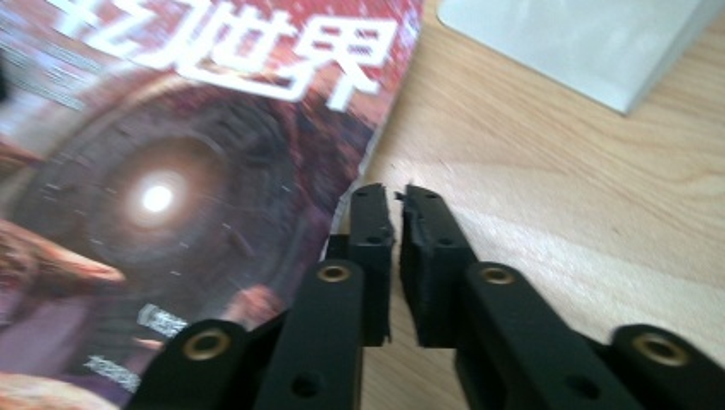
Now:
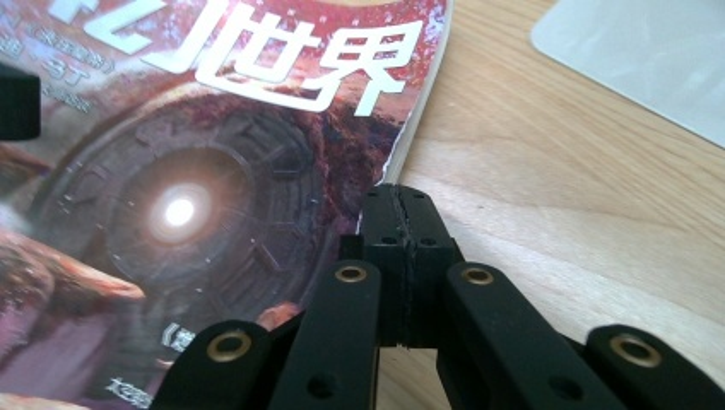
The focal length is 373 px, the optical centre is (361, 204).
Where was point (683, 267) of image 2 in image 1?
[563, 204]
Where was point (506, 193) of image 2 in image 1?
[416, 153]
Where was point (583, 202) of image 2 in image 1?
[482, 156]
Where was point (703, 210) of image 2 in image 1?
[580, 156]
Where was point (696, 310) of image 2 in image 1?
[572, 238]
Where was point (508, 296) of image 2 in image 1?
on the gripper
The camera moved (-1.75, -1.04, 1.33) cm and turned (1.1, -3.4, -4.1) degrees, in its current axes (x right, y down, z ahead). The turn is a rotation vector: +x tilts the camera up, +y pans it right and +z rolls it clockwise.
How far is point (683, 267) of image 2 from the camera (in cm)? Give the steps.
Same point in image 1: (563, 204)
Lens distortion: small
Without the rotation = (563, 204) rotated by (-1.1, 3.4, 4.1) degrees = (592, 227)
Shift in x = 592 - 683 = -91 px
Pixels from centre = 592 - 361 = 231 px
Depth = (focal length * move right - pixels from centre * move ahead) / shift = (373 * (-1.75) - 231 * 1.33) / (-91) = (-652.75 - 307.23) / (-91) = -959.98 / (-91) = 10.5 cm
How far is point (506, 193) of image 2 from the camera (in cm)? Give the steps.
Same point in image 1: (416, 153)
Lens distortion: small
Without the rotation = (416, 153) rotated by (-1.1, 3.4, 4.1) degrees = (442, 165)
Shift in x = 442 - 506 = -64 px
Pixels from centre = 442 - 361 = 81 px
Depth = (focal length * move right - pixels from centre * move ahead) / shift = (373 * (-1.75) - 81 * 1.33) / (-64) = (-652.75 - 107.73) / (-64) = -760.48 / (-64) = 11.9 cm
